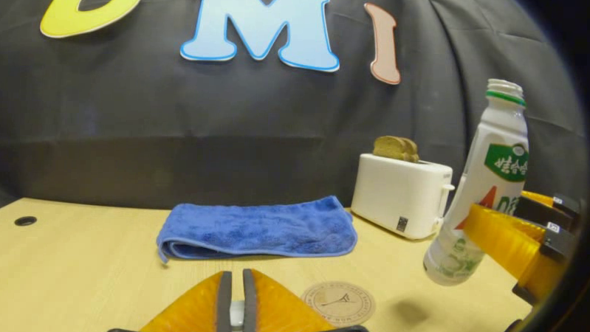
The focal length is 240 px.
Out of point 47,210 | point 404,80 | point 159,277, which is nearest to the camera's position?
point 159,277

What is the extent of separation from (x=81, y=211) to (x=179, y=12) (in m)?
0.601

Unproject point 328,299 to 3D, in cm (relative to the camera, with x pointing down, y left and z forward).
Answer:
(18.1, -5.2, 24.6)

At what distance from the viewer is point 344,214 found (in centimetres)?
47.5

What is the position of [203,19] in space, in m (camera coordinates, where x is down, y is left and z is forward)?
(-0.405, 0.191, 0.440)

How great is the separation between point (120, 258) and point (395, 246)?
0.481m

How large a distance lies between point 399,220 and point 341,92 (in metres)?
0.388

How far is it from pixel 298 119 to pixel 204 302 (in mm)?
527

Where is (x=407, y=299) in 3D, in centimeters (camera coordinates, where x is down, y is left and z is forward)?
(19.5, -16.7, 24.6)

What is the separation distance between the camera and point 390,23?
0.656 metres

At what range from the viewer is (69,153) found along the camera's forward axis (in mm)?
366

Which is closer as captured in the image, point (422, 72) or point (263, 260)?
point (263, 260)

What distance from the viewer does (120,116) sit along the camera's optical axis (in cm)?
40.8

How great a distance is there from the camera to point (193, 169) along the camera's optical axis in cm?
50.3

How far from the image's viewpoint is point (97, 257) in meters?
0.238

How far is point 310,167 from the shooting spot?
0.617m

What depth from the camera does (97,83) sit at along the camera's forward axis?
36.5cm

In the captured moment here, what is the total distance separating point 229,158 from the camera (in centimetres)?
53.0

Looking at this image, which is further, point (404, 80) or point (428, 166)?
point (404, 80)

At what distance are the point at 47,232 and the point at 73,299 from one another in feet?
0.765

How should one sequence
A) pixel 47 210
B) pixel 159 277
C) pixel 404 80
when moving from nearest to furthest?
pixel 159 277, pixel 47 210, pixel 404 80

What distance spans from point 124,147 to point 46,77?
31.6 centimetres

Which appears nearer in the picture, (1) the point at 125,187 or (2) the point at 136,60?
(2) the point at 136,60
